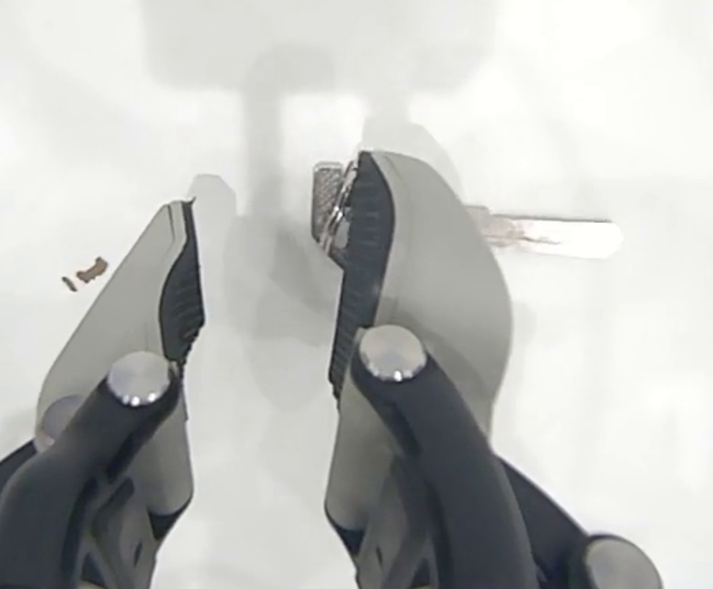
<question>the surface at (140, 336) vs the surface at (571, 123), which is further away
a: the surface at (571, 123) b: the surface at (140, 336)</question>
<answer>a</answer>
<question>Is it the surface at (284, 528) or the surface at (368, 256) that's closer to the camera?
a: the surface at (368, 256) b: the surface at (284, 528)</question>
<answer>a</answer>
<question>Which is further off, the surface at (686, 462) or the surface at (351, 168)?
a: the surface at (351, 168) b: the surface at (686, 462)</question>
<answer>b</answer>
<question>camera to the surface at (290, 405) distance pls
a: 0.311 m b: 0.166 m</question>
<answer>b</answer>
